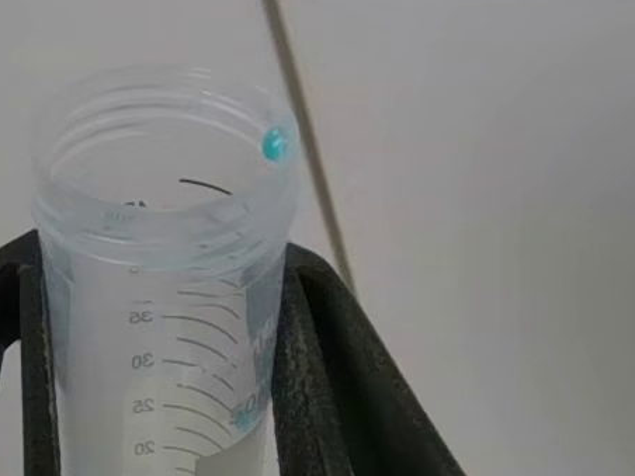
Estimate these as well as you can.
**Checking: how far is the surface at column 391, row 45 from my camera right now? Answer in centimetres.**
27.6 centimetres

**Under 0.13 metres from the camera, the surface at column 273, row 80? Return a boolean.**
false

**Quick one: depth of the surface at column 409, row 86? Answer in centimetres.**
28.2 centimetres

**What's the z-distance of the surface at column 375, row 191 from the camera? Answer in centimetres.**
30.4 centimetres

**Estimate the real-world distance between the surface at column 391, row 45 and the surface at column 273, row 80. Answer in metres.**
0.035 metres

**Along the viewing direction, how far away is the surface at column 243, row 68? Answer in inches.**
11.0 inches

